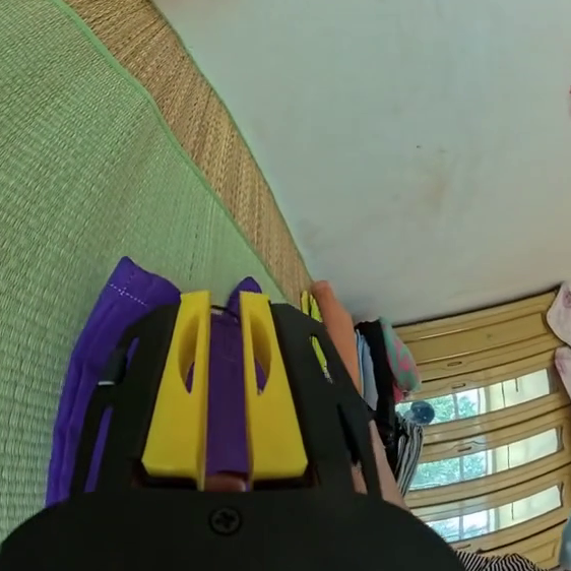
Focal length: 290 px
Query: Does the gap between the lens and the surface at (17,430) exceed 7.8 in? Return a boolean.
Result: false
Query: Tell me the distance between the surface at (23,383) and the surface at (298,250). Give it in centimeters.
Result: The distance is about 91.4 cm.
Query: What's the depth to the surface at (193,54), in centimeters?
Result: Close to 40.8 cm.
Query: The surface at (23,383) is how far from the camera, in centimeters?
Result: It's 10.9 cm away.
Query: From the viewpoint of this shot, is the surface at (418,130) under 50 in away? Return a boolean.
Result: true
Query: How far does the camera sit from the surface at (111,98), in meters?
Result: It's roughly 0.215 m from the lens.
